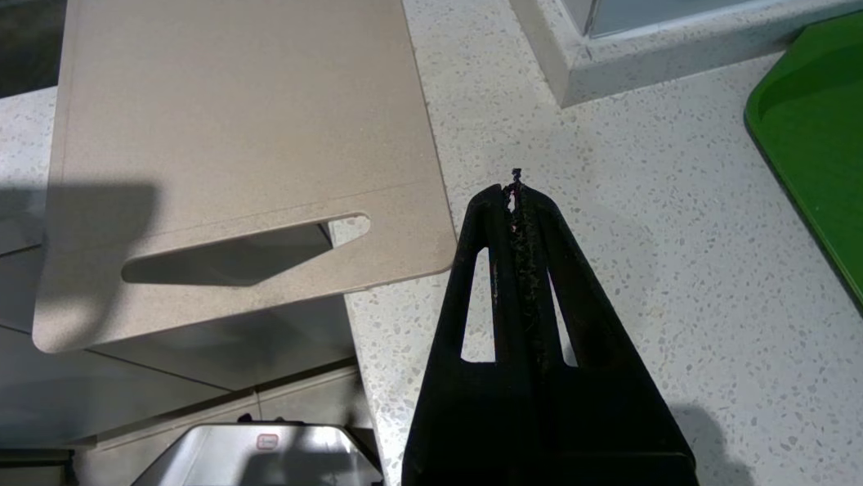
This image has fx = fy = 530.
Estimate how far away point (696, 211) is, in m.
0.316
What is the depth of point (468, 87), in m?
0.364
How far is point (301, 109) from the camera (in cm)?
35.5
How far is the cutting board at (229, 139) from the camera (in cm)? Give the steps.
Real size: about 25.2 cm
Endpoints: (52, 139), (432, 139)
Size in the image = 432 - 52 = 380 px
Distance from the camera = focal length * real size / size in the image = 530 * 25.2 / 380 = 35.1 cm
